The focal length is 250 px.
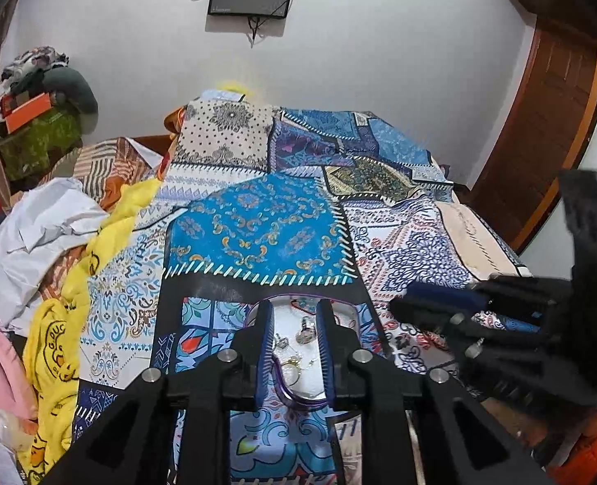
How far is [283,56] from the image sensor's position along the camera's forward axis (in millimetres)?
1102

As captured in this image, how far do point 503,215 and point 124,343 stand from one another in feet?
7.464

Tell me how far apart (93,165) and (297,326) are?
36.64 inches

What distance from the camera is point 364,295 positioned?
27.2 cm

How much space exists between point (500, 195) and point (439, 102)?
0.909 meters

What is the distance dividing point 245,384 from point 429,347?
0.192m

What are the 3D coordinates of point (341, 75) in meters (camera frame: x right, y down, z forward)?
(0.255, -0.979, 1.227)

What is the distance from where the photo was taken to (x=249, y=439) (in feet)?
0.474

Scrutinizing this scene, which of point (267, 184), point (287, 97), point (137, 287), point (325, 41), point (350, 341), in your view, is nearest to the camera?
point (350, 341)

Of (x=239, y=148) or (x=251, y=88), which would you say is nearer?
(x=239, y=148)

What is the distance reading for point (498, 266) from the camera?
331mm

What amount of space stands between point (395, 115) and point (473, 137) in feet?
2.750

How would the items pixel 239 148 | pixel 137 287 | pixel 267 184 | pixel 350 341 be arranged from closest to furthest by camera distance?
pixel 350 341
pixel 137 287
pixel 267 184
pixel 239 148

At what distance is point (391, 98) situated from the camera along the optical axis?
1.359m

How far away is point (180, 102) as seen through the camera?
46.12 inches

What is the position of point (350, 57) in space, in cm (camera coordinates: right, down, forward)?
(29.8, -106.4, 114.4)

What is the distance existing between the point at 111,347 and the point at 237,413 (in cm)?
15.8

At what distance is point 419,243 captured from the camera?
29.1cm

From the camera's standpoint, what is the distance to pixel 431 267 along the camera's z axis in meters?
0.256

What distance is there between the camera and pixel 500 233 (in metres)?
1.551

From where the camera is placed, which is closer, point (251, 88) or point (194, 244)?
point (194, 244)

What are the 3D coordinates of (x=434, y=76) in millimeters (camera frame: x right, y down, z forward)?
(916, -1117, 1239)

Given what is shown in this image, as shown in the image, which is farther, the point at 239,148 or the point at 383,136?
the point at 383,136
